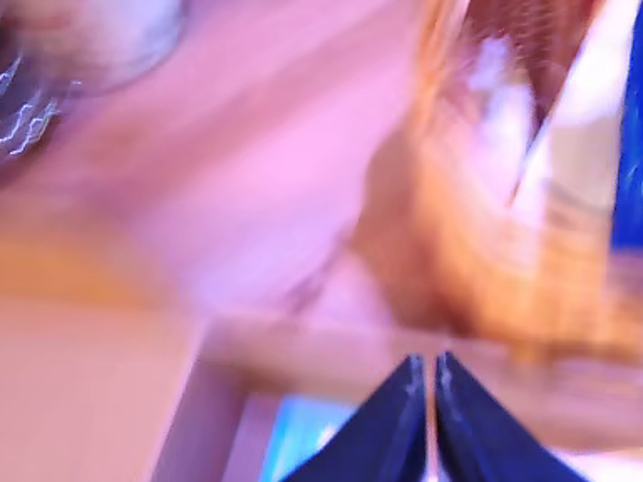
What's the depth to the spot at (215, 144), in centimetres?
It's roughly 46 cm from the lens.
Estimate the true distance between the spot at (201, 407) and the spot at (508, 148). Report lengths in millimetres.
Just about 158 mm.
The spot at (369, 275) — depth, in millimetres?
Looks like 388 mm.
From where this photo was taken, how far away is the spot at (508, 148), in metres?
0.27 m or so.
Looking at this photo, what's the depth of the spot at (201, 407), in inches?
It's about 12 in away.
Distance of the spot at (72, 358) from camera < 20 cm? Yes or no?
no
